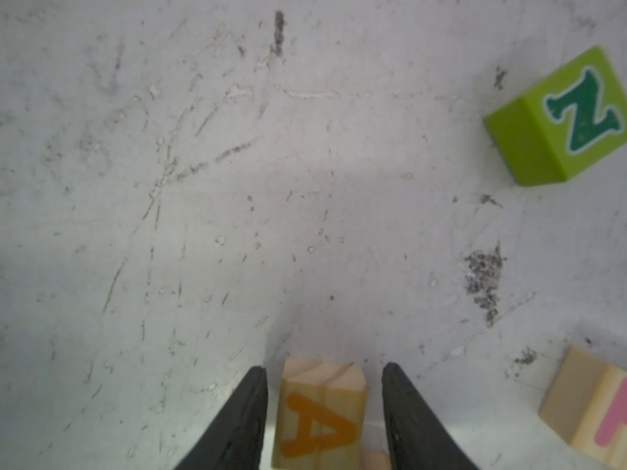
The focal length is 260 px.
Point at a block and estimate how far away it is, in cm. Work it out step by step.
Location: (573, 118)
Edges: (538, 83), (591, 164)
Apparent size = sqrt((591 - 538)^2 + (164 - 83)^2) = 97 px
Physical size: about 2.9 cm
Depth = focal length * physical size / apparent size = 260 * 2.9 / 97 = 7.8 cm
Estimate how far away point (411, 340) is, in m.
0.103
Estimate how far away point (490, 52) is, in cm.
9.9
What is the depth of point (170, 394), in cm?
10.4
